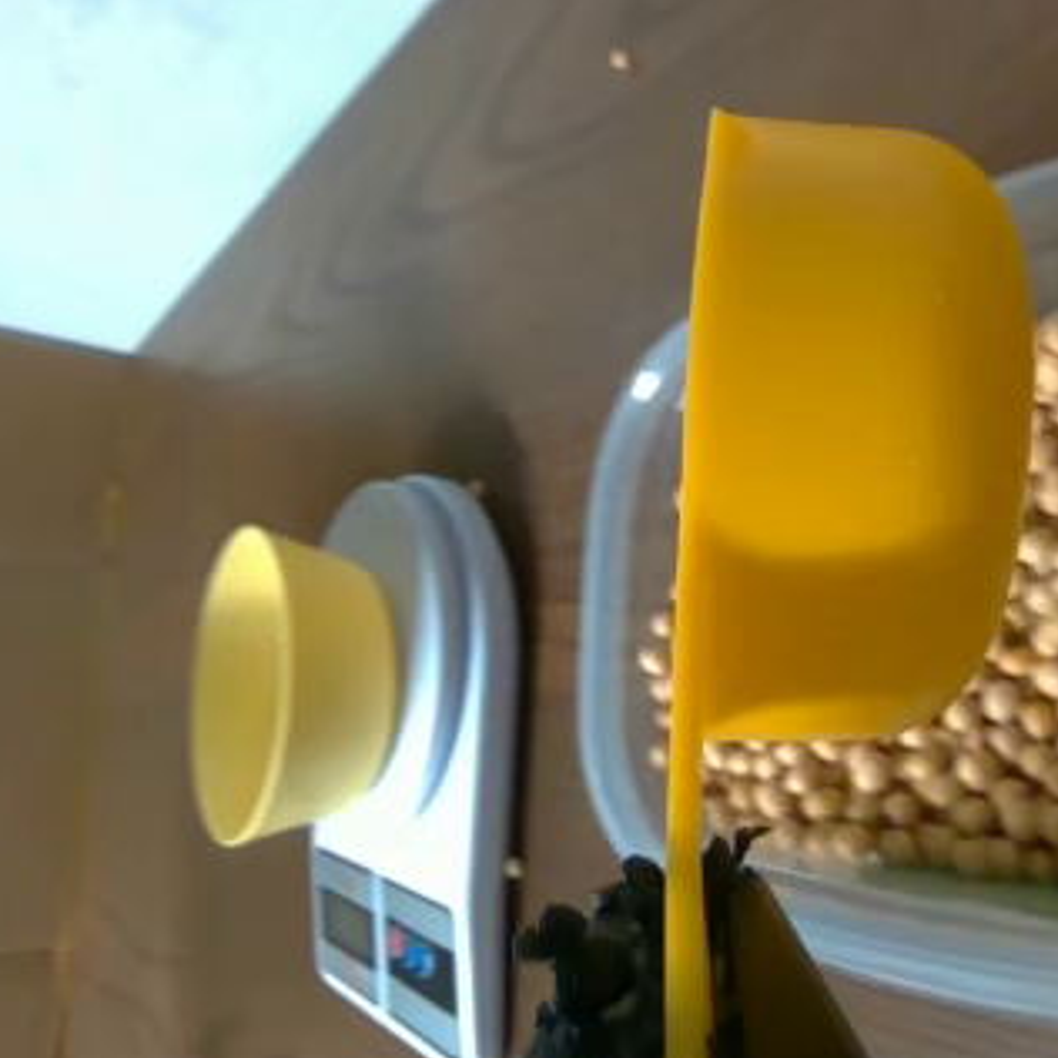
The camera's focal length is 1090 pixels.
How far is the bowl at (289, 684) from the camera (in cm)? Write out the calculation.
Actual size: about 10.1 cm
Edges: (294, 540), (294, 825)
Size in the image = 825 - 540 = 285 px
Depth = focal length * actual size / size in the image = 1090 * 10.1 / 285 = 38.6 cm
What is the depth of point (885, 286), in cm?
10.2
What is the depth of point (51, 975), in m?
1.046
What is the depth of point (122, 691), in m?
0.982
